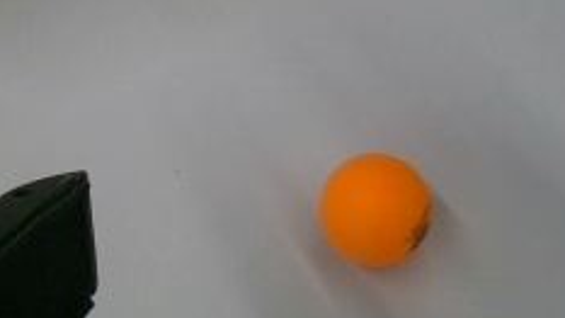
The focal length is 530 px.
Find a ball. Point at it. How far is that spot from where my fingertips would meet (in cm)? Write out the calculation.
Where the fingertips would meet: at (339, 181), depth ≈ 11.2 cm
Ball: at (377, 209), depth ≈ 17.4 cm
Forward = object depth - fingertip depth = 17.4 - 11.2 = 6.2 cm
Right of the fingertips ≈ 1.7 cm
Down from the fingertips ≈ 1.3 cm
Total distance = √(forward² + right² + down²) = √(6.2² + 1.7² + 1.3²) = 6.6 cm
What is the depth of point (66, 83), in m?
0.249
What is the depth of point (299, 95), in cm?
23.7
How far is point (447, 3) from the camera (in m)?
0.256
